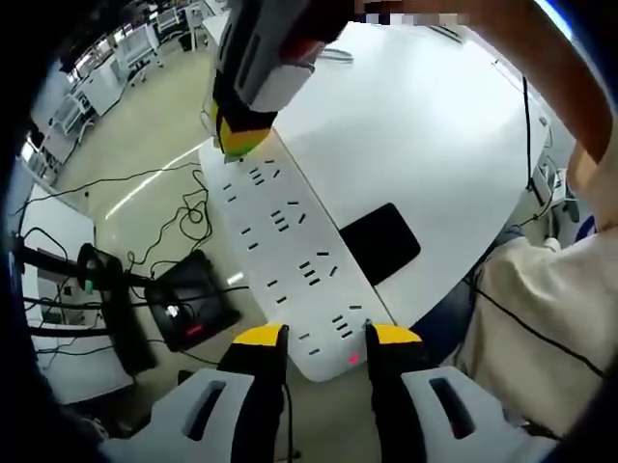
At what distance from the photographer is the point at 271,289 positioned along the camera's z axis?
0.128 metres

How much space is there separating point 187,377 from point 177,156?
128.5 cm

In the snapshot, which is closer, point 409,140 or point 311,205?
point 311,205

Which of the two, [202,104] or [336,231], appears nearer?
[336,231]

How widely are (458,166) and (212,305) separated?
937 mm

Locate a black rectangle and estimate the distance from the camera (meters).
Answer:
[379,241], 0.153 meters

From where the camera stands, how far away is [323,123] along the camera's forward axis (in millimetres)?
184

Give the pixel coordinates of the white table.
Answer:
(435, 145)

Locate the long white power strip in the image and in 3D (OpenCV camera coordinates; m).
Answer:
[290, 260], at (-0.022, 0.020, 0.133)

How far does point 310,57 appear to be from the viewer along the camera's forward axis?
0.064m

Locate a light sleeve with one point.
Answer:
[542,318]

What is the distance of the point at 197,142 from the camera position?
40.65 inches

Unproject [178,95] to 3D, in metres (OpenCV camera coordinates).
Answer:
(-1.344, -1.265, 1.189)

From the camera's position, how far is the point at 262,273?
13.0cm

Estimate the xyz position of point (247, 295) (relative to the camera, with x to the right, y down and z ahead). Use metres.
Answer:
(-0.335, 0.287, 0.828)

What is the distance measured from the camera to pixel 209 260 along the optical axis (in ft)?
2.779

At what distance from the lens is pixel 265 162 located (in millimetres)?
151

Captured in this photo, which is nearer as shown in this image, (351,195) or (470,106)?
(351,195)

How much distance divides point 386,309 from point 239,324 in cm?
85.3

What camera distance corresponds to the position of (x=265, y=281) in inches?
5.09

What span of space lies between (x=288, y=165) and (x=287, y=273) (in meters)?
0.082
